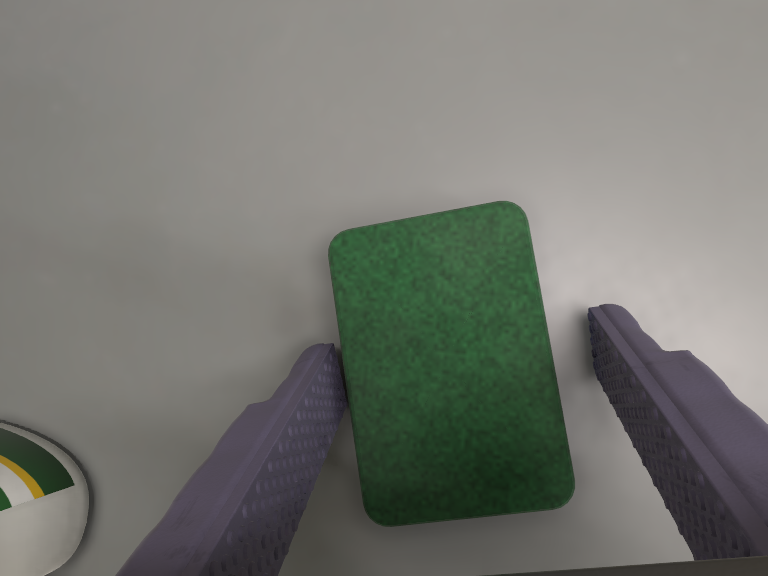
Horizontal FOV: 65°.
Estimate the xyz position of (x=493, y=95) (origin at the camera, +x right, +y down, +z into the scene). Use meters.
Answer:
(0.041, -0.071, 0.224)

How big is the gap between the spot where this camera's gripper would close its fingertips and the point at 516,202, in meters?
0.060

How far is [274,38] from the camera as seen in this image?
24.1cm

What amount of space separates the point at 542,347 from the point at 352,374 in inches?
2.33

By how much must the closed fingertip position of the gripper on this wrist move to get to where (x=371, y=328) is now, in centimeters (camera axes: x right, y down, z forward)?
(-3.0, -1.1, -1.4)

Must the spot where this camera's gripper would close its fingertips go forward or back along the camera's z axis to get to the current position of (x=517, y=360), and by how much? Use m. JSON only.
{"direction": "back", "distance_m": 0.022}

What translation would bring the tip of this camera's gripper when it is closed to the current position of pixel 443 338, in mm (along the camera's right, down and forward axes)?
(-8, -8, -18)

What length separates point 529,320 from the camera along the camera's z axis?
0.601 ft

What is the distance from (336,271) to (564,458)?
0.090 meters

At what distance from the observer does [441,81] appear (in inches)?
8.96

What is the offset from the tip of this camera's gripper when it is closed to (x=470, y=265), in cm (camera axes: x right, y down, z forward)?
(0.0, -3.1, -1.7)

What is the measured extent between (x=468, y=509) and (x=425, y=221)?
89 millimetres

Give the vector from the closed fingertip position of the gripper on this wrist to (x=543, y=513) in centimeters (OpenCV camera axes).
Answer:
(2.9, 5.4, 0.3)

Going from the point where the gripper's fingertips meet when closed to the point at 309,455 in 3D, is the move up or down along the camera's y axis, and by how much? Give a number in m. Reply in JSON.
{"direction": "down", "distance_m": 0.022}

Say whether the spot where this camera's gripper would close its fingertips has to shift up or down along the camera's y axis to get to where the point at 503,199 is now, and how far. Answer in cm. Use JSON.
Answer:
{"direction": "up", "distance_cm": 5.6}

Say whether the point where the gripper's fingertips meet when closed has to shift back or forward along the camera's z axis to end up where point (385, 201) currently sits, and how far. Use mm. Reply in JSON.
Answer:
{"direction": "forward", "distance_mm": 22}

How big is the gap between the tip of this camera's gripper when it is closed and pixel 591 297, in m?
0.051

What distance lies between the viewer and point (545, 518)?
0.208 meters

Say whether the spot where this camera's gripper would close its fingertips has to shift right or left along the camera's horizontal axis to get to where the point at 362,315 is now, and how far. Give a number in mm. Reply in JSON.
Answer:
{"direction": "left", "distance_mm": 33}

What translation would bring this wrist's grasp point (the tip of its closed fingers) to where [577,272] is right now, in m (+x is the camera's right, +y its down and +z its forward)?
(0.042, -0.029, 0.008)
